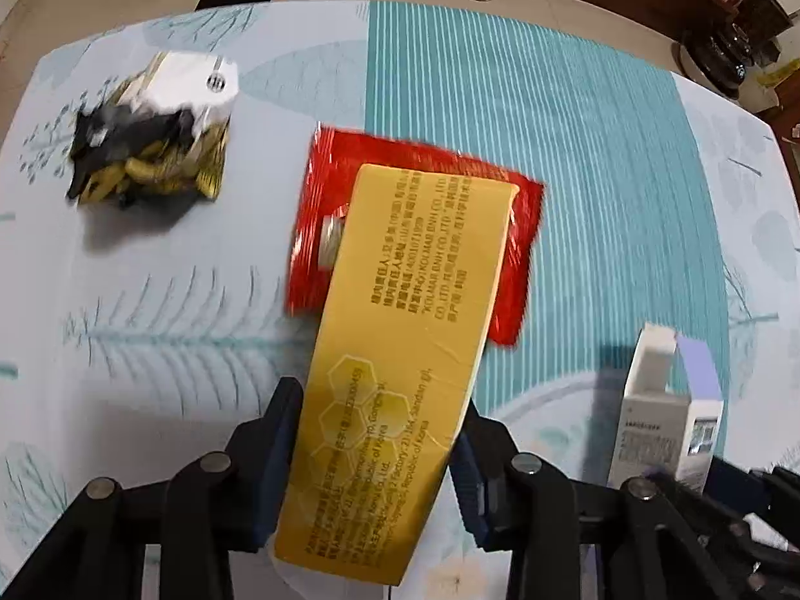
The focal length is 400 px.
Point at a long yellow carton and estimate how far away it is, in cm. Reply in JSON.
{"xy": [407, 314], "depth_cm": 9.1}
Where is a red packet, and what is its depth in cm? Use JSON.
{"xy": [339, 154], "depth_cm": 16.1}
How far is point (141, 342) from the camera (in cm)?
15.3
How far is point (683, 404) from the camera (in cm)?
10.9
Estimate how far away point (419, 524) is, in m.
0.087
